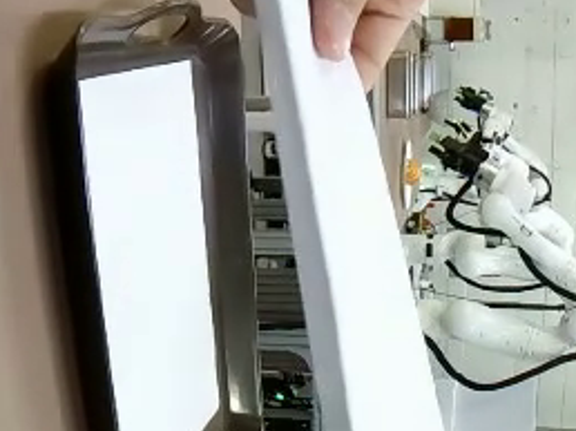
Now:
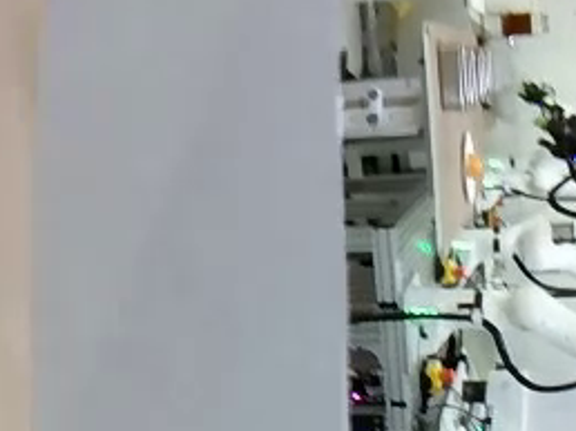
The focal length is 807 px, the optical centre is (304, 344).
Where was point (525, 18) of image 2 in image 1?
[468, 24]
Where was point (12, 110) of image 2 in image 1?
out of view
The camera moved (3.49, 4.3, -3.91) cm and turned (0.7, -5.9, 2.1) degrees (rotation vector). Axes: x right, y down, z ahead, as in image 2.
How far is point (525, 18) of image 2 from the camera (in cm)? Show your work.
Match in image 1: (468, 24)
Lens distortion: too large to triangulate
Depth ≈ 394.5 cm
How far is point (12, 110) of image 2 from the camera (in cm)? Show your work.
Match in image 1: out of view, so can't triangulate
Depth ≈ 40.6 cm
